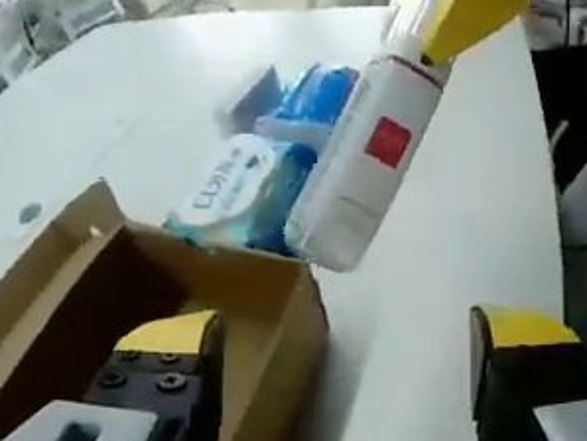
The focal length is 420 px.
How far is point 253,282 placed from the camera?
0.287m

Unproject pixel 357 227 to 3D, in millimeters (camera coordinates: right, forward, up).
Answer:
(23, 151, -3)

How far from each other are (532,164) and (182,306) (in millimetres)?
369

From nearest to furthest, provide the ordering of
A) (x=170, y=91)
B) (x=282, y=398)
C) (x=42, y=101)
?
(x=282, y=398), (x=170, y=91), (x=42, y=101)

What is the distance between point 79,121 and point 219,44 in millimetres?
316

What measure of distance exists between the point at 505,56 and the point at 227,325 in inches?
21.82

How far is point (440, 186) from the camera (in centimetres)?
39.4

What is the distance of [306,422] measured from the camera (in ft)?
0.866

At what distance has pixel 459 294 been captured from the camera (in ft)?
1.009

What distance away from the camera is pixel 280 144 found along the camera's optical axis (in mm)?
382

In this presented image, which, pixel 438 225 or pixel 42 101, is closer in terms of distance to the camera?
pixel 438 225

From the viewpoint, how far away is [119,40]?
3.084 ft

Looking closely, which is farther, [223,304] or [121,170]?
[121,170]

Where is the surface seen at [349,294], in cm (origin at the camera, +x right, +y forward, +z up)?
(4.4, 33.2, -6.0)

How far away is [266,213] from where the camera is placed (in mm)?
338

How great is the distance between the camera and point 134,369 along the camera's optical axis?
0.090 metres

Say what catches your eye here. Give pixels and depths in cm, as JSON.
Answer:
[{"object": "open brown cardboard shoe box", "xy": [91, 306], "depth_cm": 27.5}, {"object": "red label", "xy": [389, 142], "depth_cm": 14.6}, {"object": "white table", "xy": [140, 79], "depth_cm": 71.6}]

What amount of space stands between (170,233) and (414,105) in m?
0.199
